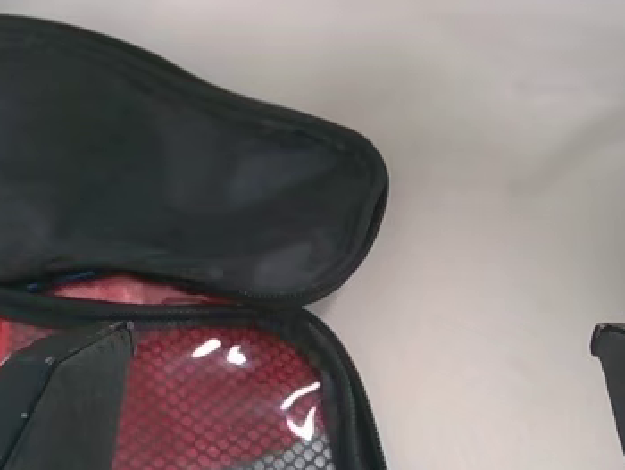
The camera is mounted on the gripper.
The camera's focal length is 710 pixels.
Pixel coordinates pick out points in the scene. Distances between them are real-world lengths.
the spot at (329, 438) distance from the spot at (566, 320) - 10.1cm
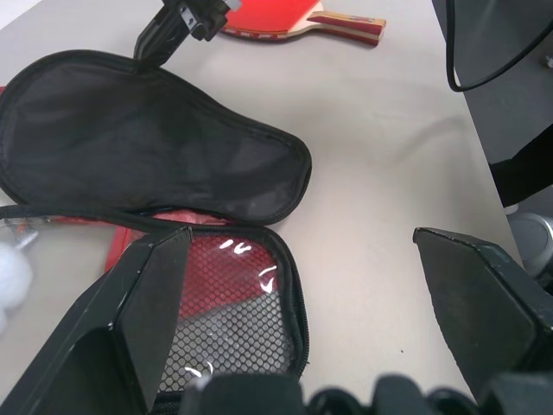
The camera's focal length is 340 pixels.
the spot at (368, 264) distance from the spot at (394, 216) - 5.1cm
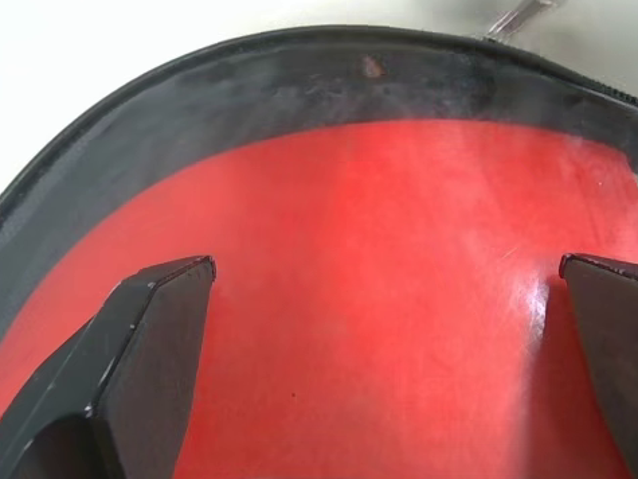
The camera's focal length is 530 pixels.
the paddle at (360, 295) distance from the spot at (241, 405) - 3.2cm
